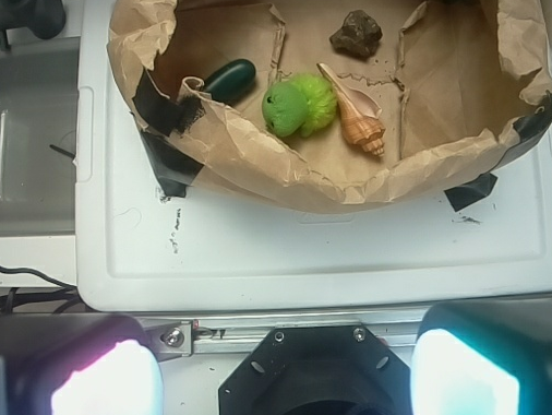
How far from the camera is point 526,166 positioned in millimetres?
291

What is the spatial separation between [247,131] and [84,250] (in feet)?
0.661

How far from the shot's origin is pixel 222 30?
30.2 cm

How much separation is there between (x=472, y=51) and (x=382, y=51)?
0.242 ft

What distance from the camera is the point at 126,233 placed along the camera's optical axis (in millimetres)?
291

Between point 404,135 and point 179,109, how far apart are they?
18.5 centimetres

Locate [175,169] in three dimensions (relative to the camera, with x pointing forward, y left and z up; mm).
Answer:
(198, 56, 21)

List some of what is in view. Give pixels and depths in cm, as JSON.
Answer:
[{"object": "white plastic lid", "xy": [323, 248], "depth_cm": 28.5}, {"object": "grey sink", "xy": [6, 138], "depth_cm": 37.4}, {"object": "rock", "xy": [356, 34], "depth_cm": 28.1}]

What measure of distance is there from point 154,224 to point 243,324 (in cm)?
10.9

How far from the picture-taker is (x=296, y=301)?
0.281 meters

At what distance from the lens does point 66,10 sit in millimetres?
330

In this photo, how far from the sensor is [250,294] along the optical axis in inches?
11.13

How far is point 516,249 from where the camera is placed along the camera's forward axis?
0.932 ft

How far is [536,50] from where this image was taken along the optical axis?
0.192m

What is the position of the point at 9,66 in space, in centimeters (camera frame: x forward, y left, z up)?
(34.8, 27.5, 14.6)
